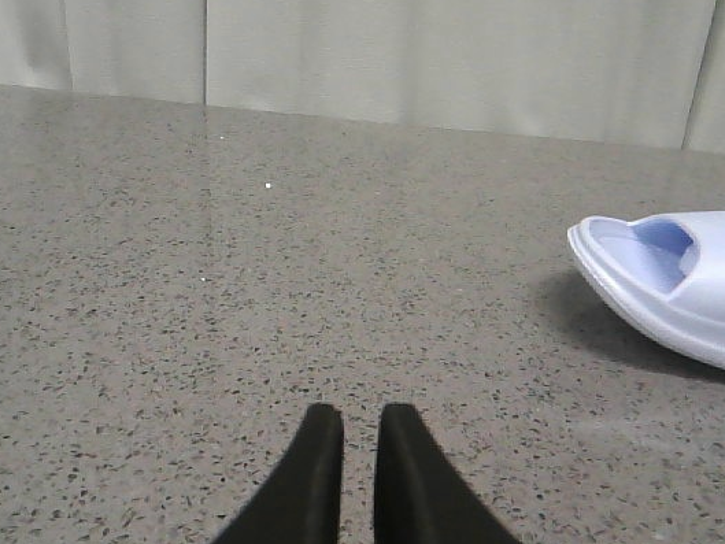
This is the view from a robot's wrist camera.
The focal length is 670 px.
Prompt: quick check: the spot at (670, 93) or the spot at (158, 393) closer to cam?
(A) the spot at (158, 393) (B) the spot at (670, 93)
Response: (A) the spot at (158, 393)

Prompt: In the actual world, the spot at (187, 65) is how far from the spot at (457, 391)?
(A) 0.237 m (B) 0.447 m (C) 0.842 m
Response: (B) 0.447 m

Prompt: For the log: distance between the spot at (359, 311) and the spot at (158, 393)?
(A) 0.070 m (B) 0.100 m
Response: (B) 0.100 m

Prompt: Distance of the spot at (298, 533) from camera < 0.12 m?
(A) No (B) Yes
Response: (B) Yes

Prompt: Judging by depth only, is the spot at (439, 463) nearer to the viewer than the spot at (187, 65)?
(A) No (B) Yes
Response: (B) Yes

